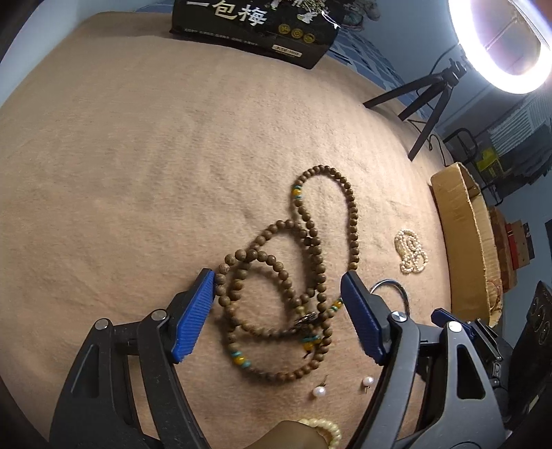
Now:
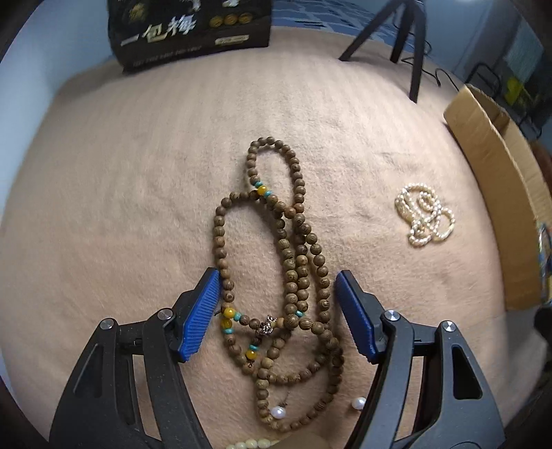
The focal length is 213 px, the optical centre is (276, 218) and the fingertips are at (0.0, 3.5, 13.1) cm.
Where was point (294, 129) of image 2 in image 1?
[339, 163]
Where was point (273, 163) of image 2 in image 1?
[326, 189]
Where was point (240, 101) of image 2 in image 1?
[297, 120]
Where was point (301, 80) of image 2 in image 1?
[341, 119]
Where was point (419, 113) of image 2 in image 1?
[414, 172]
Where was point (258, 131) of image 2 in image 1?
[314, 156]
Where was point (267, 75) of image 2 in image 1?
[316, 102]
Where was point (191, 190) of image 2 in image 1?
[260, 191]
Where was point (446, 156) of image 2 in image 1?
[427, 213]
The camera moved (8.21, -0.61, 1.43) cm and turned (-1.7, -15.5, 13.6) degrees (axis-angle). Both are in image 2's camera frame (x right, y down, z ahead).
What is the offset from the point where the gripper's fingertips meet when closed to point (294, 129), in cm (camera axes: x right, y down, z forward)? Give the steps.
Same point in image 1: (339, 163)
Lens distortion: small
Corrected for the turn = (339, 163) rotated by (1.7, 15.5, -13.6) degrees = (391, 127)
Disparity in x = 391 - 294 = 97 px
Pixels from centre = 391 - 276 = 115 px
Depth = (focal length * move right - pixels from centre * move ahead) / disparity = (213 * 8.21 - 115 * 1.43) / 97 = (1748.73 - 164.45) / 97 = 1584.28 / 97 = 16.3 cm
Right of the camera: about 1.5 cm
Down from the camera: about -7.3 cm
Offset = (right, down, depth) - fingertips = (1.5, -7.3, 16.3) - (0.0, 3.5, 13.1) = (1.5, -10.8, 3.2) cm
Between the fingers? no
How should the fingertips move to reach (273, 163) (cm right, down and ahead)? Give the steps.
Same point in image 1: (326, 189)
Lens distortion: small
Corrected for the turn = (326, 189) rotated by (1.7, 15.5, -13.6) degrees = (382, 160)
Disparity in x = 382 - 273 = 109 px
Pixels from centre = 382 - 276 = 106 px
Depth = (focal length * move right - pixels from centre * move ahead) / disparity = (213 * 8.21 - 106 * 1.43) / 109 = (1748.73 - 151.58) / 109 = 1597.15 / 109 = 14.7 cm
Right of the camera = (x - centre x) * depth / focal length = (273 - 276) * 14.7 / 213 = -0.2 cm
Down from the camera = (y - centre y) * depth / focal length = (163 - 218) * 14.7 / 213 = -3.8 cm
Offset = (right, down, depth) - fingertips = (-0.2, -3.8, 14.7) - (0.0, 3.5, 13.1) = (-0.2, -7.3, 1.6) cm
Between the fingers? no
